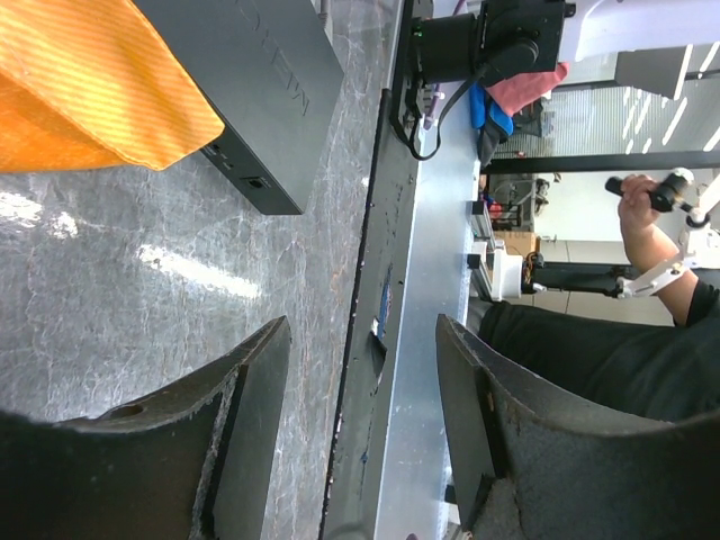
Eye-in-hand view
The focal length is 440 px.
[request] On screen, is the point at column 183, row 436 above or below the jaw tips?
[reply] below
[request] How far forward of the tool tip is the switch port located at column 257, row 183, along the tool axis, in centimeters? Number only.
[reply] 8.5
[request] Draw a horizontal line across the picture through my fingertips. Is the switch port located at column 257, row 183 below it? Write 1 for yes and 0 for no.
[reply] 0
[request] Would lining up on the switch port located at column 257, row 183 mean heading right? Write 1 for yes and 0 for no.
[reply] 0
